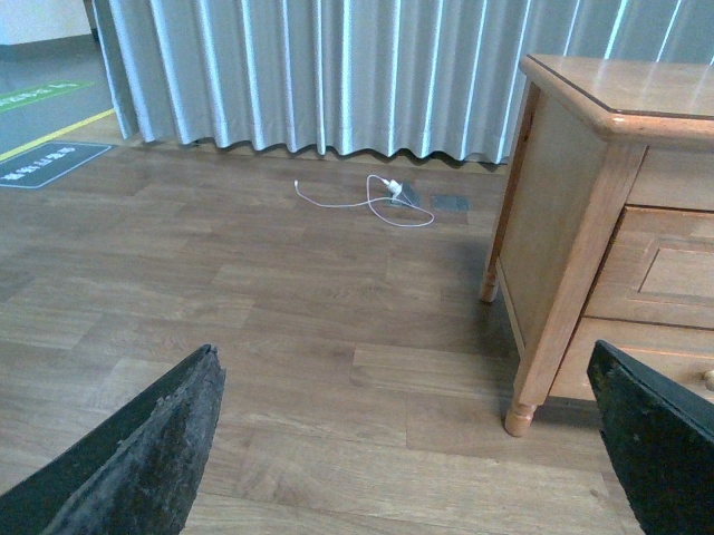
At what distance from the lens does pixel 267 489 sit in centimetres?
64.3

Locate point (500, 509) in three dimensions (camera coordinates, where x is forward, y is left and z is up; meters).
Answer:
(0.628, -0.204, -0.336)

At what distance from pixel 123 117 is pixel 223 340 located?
4.709ft

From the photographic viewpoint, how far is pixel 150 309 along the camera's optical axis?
3.242 feet

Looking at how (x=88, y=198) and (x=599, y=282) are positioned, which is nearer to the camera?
(x=599, y=282)

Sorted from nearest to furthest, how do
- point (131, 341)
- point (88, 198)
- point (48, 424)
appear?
point (48, 424) → point (131, 341) → point (88, 198)

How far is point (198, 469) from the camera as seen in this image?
93 mm

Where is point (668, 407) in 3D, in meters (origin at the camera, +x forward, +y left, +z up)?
(0.078, -0.055, -0.024)

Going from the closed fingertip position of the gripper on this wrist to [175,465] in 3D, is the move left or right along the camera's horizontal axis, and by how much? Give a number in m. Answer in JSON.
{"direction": "left", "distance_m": 0.043}

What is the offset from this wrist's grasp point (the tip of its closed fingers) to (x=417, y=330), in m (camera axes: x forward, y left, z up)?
(0.862, -0.123, -0.101)

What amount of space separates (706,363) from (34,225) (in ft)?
5.201

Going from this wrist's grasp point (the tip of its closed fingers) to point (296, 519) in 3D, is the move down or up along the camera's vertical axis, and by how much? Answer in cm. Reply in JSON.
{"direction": "down", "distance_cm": 31.8}

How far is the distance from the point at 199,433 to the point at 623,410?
0.278 ft

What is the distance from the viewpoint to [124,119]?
74.00 inches

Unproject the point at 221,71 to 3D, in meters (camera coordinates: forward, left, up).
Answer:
(1.723, 0.527, 0.788)

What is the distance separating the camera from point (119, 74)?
5.834 ft

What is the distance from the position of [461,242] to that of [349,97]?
0.791m

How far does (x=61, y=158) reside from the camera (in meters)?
1.740

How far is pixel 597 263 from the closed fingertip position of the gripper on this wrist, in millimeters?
494

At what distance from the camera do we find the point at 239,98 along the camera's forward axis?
5.846ft

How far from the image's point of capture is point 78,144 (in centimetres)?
188.3

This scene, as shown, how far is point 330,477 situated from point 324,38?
1.484m

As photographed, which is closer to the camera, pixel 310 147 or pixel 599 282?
pixel 599 282

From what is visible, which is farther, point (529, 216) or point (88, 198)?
point (88, 198)

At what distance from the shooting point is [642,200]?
46.8 cm

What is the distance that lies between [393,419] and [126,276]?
2.450 feet

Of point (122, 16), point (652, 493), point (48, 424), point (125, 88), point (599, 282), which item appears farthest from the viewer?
point (125, 88)
